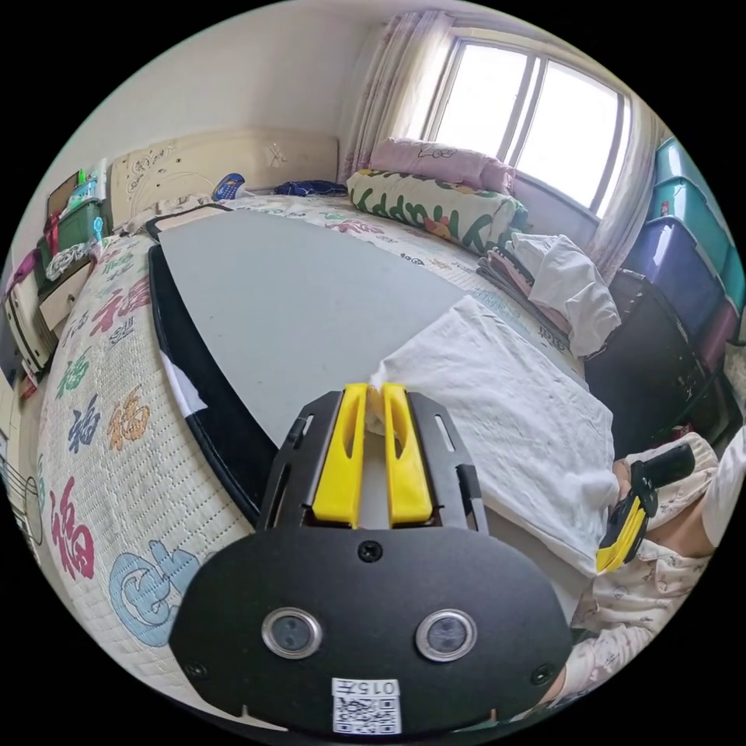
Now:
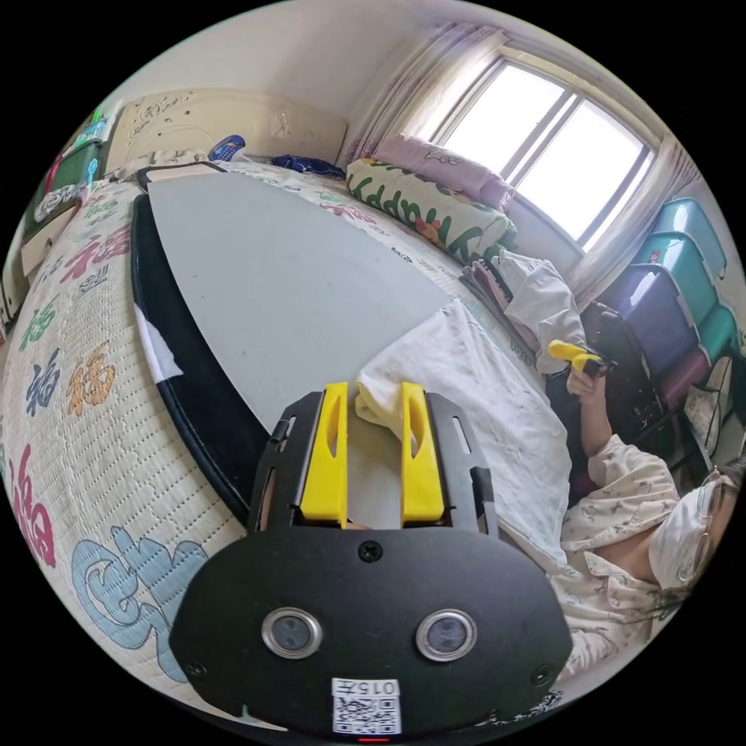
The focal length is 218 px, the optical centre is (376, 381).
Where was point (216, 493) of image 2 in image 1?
[239, 509]
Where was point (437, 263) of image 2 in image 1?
[452, 259]
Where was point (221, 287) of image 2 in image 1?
[235, 324]
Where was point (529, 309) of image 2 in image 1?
[553, 290]
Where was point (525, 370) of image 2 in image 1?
[557, 356]
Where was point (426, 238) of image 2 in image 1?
[438, 237]
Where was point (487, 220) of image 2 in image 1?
[494, 205]
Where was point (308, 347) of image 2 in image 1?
[318, 369]
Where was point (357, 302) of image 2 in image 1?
[367, 316]
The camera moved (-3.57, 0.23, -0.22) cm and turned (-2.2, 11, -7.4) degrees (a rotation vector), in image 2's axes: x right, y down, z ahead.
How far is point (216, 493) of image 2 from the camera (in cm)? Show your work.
Match in image 1: (239, 509)
Lens distortion: too large to triangulate
Estimated depth: about 12.9 cm
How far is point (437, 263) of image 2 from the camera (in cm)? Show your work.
Match in image 1: (452, 259)
Lens distortion: too large to triangulate
Estimated depth: about 78.0 cm
